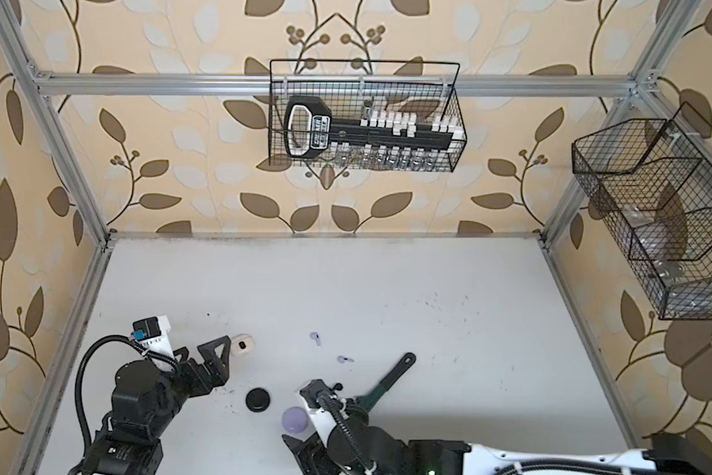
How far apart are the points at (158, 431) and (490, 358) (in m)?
0.695
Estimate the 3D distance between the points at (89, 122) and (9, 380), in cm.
55.7
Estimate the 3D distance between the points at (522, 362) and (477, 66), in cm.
60.7
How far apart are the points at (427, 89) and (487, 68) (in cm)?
12.4
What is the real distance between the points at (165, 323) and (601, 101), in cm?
97.4
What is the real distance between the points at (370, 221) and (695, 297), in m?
0.706
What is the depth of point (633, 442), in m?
0.932
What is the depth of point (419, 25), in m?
0.862
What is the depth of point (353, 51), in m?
0.896
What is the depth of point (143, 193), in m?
1.164
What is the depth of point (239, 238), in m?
1.231
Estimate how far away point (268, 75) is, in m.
0.901
